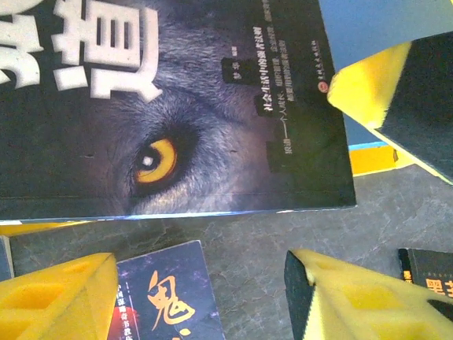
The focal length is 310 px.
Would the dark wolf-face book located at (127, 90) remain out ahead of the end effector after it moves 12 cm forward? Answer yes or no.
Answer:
no
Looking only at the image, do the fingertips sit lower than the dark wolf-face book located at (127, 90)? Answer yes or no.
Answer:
yes
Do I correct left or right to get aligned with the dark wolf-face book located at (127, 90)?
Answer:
left
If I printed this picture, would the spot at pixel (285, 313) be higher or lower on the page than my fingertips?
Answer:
lower
